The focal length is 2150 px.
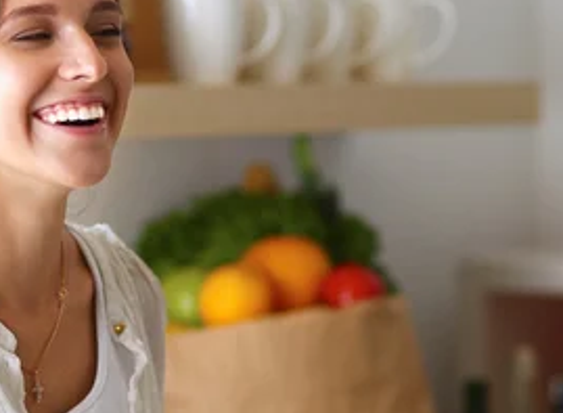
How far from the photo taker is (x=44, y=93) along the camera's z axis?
139cm

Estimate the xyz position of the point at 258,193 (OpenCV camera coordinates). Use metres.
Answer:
(-0.03, -0.01, 2.35)

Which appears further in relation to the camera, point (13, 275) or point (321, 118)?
point (321, 118)

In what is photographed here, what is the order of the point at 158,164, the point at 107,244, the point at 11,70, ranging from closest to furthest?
the point at 11,70
the point at 107,244
the point at 158,164

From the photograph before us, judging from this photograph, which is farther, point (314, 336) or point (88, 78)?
point (314, 336)

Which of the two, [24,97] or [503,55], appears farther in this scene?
[503,55]

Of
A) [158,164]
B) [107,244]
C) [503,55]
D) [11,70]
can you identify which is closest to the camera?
[11,70]

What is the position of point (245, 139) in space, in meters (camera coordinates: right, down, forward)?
(-0.04, -0.08, 2.50)

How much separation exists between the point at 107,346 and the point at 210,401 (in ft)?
2.10

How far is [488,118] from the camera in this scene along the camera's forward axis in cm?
236

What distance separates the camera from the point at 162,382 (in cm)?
166

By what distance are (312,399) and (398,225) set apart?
56 cm

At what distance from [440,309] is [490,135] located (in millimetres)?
241

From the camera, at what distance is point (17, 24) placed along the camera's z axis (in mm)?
1385

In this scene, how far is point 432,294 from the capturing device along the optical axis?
274 centimetres

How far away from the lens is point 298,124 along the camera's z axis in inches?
84.0

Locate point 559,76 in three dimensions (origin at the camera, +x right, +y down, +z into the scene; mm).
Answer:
(364, -170, 2838)

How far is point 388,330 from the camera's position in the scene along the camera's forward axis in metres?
2.22

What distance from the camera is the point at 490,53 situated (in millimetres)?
2802

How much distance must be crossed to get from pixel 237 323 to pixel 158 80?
26cm

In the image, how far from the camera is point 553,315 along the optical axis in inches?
110

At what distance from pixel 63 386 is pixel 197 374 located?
0.68 metres

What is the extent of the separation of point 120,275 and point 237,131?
1.54 ft
